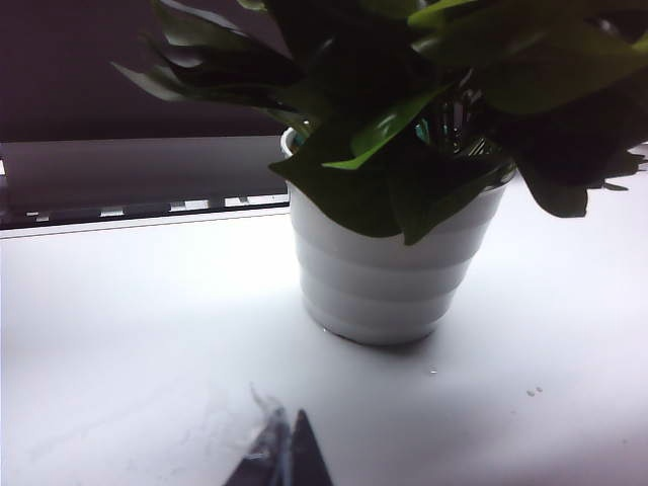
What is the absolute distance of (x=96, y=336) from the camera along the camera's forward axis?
32.7cm

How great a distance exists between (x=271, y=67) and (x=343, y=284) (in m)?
0.154

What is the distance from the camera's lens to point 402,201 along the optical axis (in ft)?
0.583

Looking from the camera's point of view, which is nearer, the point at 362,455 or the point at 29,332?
the point at 362,455

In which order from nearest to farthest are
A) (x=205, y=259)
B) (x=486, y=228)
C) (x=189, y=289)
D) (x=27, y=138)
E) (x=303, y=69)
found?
(x=303, y=69) < (x=486, y=228) < (x=189, y=289) < (x=205, y=259) < (x=27, y=138)

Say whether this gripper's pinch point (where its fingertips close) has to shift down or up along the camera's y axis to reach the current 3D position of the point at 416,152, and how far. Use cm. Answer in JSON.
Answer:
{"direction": "up", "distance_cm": 7.6}

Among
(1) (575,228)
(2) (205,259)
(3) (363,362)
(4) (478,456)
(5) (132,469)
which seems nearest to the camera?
(5) (132,469)

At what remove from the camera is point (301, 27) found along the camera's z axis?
178mm

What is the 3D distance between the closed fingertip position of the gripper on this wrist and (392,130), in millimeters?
108

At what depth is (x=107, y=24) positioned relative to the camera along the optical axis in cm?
47.7

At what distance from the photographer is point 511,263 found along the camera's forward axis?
46.0cm

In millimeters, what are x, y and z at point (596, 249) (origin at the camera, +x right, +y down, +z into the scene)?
(286, 6, 501)

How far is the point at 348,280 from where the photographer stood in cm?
30.2

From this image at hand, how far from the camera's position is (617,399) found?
31.2cm

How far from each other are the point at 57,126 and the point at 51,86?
0.041 meters

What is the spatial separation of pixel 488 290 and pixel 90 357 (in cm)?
32.3

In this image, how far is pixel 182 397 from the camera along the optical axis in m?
0.285

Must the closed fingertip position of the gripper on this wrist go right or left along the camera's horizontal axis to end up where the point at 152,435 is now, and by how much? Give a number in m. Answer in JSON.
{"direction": "left", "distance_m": 0.092}

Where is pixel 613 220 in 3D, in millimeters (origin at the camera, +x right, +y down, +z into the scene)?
(348, -30, 573)

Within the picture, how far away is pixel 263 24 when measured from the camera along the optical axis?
534 millimetres

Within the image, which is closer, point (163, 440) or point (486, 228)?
point (163, 440)

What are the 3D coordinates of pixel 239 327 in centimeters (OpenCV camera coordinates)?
(-7.0, 6.3, 34.6)

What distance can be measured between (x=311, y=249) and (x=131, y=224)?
0.820 feet

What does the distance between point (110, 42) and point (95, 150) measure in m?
0.115

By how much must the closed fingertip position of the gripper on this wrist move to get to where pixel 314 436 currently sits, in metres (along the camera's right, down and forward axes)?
(-0.001, 0.074, 0.172)

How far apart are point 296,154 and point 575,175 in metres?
0.111

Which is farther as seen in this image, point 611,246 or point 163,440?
point 611,246
